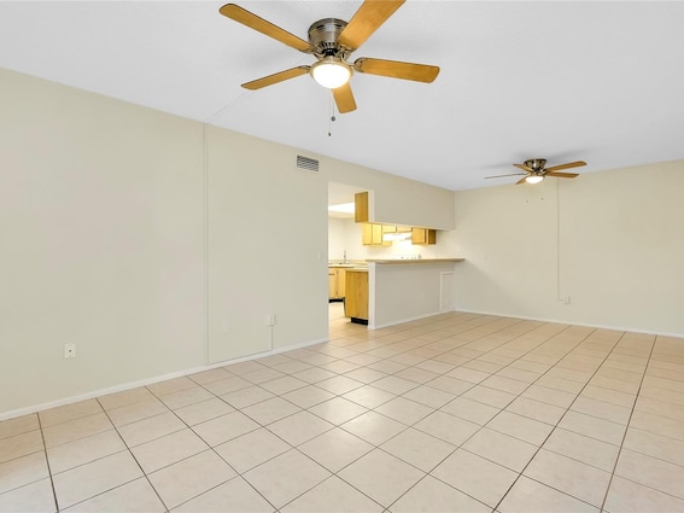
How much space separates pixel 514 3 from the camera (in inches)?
70.7

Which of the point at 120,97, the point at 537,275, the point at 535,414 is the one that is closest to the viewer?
the point at 535,414

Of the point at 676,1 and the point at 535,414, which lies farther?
the point at 535,414

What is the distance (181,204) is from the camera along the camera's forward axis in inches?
133

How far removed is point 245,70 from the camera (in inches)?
99.3

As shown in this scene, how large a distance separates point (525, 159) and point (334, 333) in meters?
3.77

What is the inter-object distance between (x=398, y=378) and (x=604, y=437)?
1606 millimetres

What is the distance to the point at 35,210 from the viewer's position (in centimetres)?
264

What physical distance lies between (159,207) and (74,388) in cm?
168

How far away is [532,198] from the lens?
6.02 m

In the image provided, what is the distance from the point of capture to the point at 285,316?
418cm

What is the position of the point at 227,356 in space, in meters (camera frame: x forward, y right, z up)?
(3.69, -1.26, -1.10)

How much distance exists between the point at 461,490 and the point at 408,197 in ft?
16.1

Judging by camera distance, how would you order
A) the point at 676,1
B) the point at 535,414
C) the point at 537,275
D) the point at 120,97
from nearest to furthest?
the point at 676,1
the point at 535,414
the point at 120,97
the point at 537,275

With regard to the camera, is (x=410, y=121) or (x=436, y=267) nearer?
(x=410, y=121)

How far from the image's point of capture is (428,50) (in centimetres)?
222

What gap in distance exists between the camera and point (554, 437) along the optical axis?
2187 millimetres

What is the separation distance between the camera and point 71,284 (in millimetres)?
2790

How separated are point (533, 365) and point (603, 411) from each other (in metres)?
1.07

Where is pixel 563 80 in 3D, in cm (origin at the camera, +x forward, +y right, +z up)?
(260, 175, 139)

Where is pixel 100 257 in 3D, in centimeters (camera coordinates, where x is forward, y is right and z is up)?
(292, -208, -1)

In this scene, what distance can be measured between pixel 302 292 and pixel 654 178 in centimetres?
545
